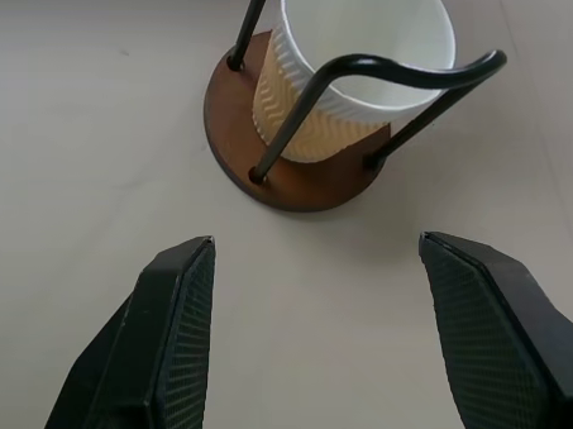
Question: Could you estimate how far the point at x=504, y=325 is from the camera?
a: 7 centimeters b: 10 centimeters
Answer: a

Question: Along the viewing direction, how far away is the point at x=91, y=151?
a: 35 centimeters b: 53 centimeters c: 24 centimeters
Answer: c

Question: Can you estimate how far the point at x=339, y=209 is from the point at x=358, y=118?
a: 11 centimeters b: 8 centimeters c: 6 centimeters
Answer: b

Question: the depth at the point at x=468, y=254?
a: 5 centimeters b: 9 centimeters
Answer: b

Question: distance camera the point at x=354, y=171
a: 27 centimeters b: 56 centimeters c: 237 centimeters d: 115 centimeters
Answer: a

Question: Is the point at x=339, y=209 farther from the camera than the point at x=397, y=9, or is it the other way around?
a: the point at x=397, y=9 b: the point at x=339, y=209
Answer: b

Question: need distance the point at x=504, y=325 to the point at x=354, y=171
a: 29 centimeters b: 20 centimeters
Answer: b

